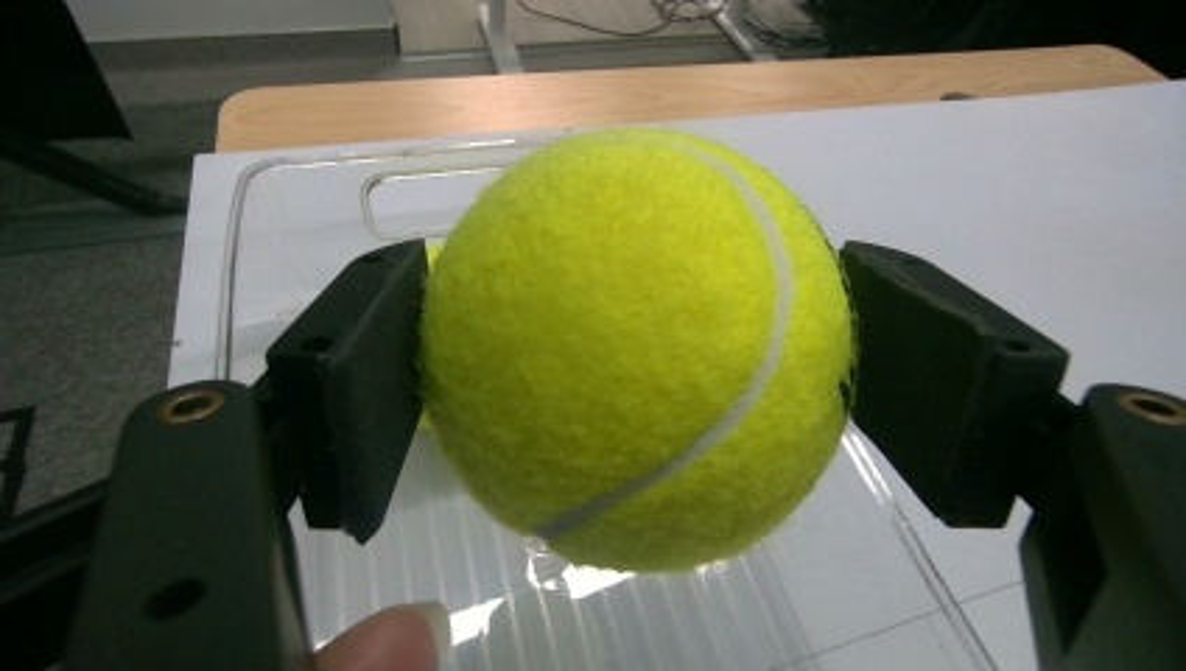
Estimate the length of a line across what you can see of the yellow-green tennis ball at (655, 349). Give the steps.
Physical size ~ 6.5 cm
Opposite edges: (423, 349), (851, 349)
Size in pixels = 851 - 423 = 428 px
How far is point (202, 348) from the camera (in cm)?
24.2
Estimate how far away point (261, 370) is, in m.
0.239
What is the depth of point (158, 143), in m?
1.322
